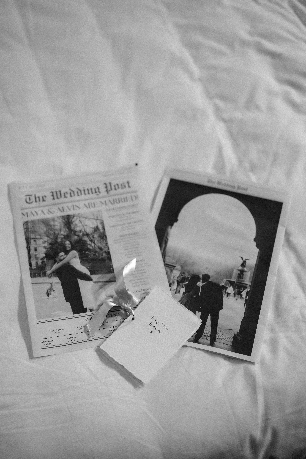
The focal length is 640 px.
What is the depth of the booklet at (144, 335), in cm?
99.5
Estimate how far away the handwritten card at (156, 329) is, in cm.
99.5
